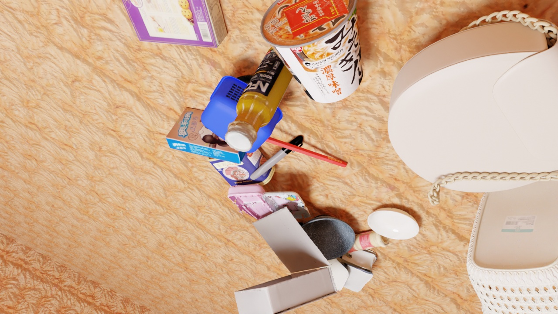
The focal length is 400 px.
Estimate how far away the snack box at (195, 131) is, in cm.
76.9
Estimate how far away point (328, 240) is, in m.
0.890
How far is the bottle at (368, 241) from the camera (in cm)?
91.8
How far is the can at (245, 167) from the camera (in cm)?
83.9
